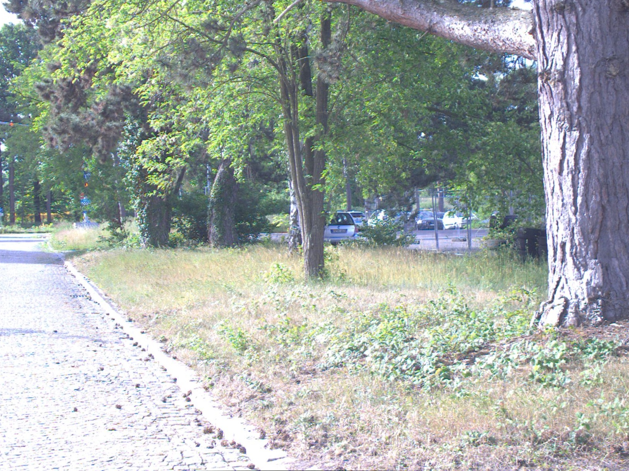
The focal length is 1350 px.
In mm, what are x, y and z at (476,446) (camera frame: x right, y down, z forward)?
(881, 1143, 7341)

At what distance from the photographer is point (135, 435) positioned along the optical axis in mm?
9365

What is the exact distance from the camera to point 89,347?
1582cm

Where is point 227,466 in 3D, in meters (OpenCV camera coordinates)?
(-0.52, 1.39, 8.11)

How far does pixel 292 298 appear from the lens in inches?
708

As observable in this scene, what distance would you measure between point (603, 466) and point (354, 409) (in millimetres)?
2150

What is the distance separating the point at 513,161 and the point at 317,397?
15324 mm

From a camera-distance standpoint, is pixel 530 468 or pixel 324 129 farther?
pixel 324 129

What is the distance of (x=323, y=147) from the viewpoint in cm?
2554

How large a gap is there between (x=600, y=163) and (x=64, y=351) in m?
7.34

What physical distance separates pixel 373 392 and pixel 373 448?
143 cm

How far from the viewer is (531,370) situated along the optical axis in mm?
9308

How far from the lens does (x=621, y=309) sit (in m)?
10.2

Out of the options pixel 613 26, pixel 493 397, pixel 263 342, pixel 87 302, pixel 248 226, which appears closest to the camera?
pixel 493 397

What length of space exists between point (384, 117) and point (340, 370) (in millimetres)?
14931

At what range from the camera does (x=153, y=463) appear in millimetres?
8260

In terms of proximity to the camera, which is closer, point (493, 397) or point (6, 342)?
point (493, 397)

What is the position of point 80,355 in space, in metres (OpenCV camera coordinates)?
(-2.58, 1.32, 14.81)

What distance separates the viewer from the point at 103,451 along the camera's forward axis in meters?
8.78

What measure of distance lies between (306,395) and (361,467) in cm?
232

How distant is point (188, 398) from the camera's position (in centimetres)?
1148

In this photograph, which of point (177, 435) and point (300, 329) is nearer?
point (177, 435)

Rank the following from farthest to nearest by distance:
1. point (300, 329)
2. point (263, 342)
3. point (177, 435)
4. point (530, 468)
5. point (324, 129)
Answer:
1. point (324, 129)
2. point (300, 329)
3. point (263, 342)
4. point (177, 435)
5. point (530, 468)
